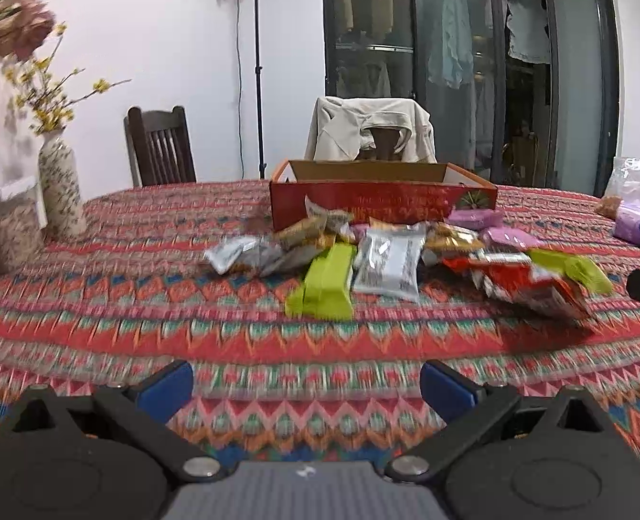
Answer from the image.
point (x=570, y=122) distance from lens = 1.979 m.
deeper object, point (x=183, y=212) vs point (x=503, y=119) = Point (x=503, y=119).
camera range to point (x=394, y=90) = 2.116 m.
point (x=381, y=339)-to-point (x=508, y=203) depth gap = 0.406 m.
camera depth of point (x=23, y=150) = 0.468 m.
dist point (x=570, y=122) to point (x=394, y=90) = 1.336 m.
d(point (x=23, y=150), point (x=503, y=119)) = 2.452 m.
